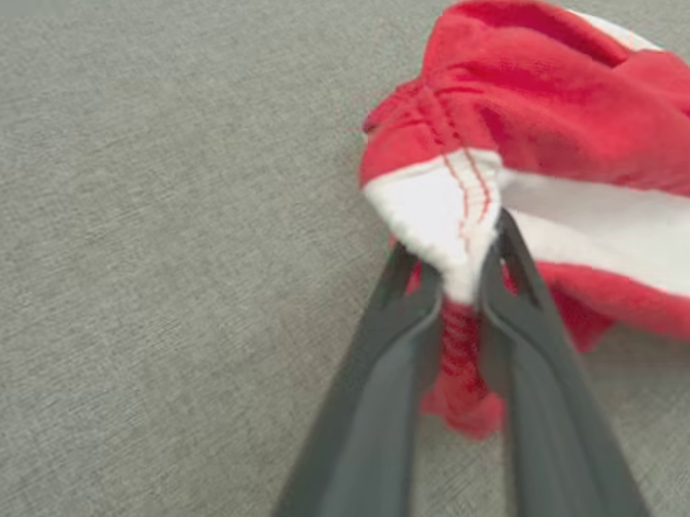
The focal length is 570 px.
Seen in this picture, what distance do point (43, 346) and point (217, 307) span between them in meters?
0.054

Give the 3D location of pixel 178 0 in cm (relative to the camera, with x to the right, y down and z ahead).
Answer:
(-8.7, -13.5, 30.0)

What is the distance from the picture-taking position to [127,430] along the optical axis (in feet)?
0.636

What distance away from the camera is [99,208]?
22.9cm

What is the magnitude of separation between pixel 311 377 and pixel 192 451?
42 millimetres

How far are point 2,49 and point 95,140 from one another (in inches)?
2.92

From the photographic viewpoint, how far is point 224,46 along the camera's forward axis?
282mm

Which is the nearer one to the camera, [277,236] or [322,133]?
[277,236]

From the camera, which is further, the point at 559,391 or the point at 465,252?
the point at 465,252

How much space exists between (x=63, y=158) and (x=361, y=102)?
12.5 cm

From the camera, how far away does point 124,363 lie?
0.665ft

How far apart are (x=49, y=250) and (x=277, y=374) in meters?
0.092

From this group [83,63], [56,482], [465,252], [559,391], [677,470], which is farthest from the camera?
[83,63]

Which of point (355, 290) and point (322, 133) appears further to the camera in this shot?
point (322, 133)

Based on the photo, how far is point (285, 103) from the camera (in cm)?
26.4

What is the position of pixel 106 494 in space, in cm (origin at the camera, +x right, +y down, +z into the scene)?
(-6.8, 6.8, 18.5)

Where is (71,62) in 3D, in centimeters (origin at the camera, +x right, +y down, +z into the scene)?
(-12.1, -8.9, 26.7)

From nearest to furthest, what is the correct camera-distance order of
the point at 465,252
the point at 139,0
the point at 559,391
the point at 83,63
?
the point at 559,391 → the point at 465,252 → the point at 83,63 → the point at 139,0

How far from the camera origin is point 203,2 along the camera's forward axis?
0.986 ft

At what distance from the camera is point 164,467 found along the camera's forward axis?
19.0 cm

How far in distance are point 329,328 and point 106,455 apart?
77mm

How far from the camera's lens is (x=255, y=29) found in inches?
11.40

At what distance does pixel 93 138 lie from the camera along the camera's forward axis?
24.5 cm
